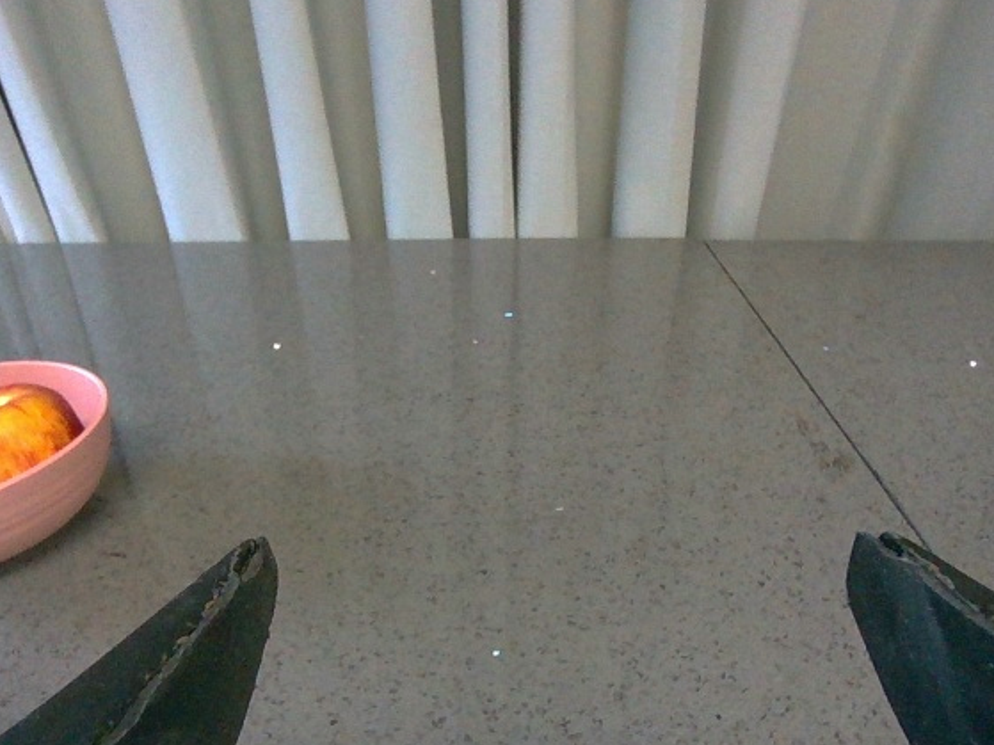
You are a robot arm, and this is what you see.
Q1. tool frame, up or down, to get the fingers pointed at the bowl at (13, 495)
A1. down

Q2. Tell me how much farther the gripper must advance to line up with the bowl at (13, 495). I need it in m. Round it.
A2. around 0.15 meters

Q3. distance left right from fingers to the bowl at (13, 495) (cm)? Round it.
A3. left: 20 centimeters

